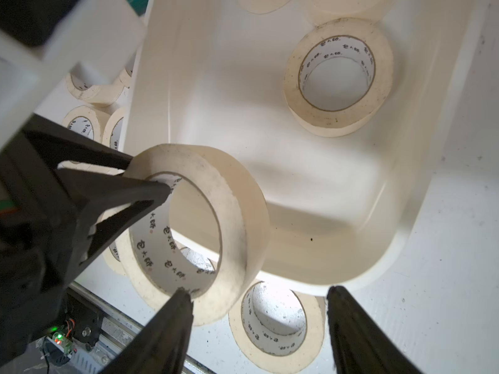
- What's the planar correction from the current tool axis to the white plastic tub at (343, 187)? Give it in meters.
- 0.108 m to the right and 0.031 m down
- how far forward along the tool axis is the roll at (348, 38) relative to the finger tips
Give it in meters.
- 0.217 m
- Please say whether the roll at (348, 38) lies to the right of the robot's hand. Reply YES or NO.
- YES
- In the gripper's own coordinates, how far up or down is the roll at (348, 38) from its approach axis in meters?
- 0.119 m up
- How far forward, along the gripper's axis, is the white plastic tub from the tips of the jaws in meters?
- 0.167 m
